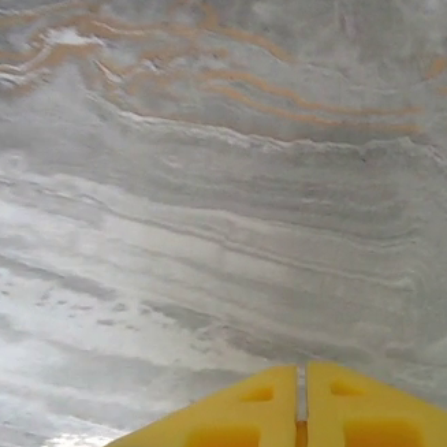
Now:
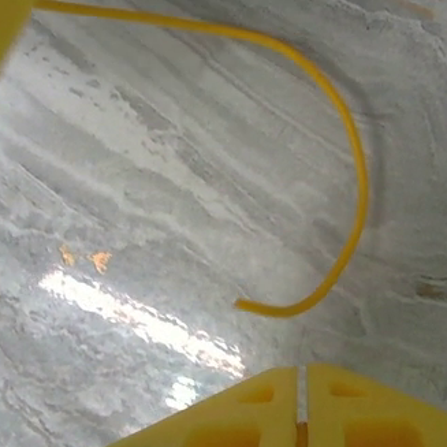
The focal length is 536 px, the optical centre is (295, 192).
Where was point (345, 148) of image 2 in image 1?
[387, 275]
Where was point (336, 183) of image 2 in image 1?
[393, 310]
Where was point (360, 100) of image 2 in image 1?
[383, 227]
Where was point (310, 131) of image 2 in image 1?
[349, 272]
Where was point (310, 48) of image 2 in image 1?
[319, 197]
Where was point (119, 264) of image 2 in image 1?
out of view
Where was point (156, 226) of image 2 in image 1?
hidden
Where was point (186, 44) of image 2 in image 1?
[199, 236]
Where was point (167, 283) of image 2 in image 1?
out of view
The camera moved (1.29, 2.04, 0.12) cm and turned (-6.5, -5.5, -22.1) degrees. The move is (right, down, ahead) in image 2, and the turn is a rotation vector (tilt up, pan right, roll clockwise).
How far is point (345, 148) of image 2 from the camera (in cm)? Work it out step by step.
Match in image 1: (387, 275)
Lens distortion: small
With the camera's turn undone = (387, 275) rotated by (6.5, 5.5, 22.1) degrees = (411, 254)
Parallax in y = 254 - 148 = 106 px
Pixels from centre = 254 - 192 = 62 px
Depth = (focal length * move down - pixels from centre * move ahead) / parallax = (536 * 2.04 - 62 * 0.12) / 106 = (1093.44 - 7.44) / 106 = 1086 / 106 = 10.2 cm
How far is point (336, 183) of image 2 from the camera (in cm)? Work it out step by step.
Match in image 1: (393, 310)
Lens distortion: small
With the camera's turn undone = (393, 310) rotated by (6.5, 5.5, 22.1) degrees = (403, 288)
Parallax in y = 288 - 183 = 105 px
Pixels from centre = 288 - 192 = 96 px
Depth = (focal length * move down - pixels from centre * move ahead) / parallax = (536 * 2.04 - 96 * 0.12) / 105 = (1093.44 - 11.52) / 105 = 1081.92 / 105 = 10.3 cm
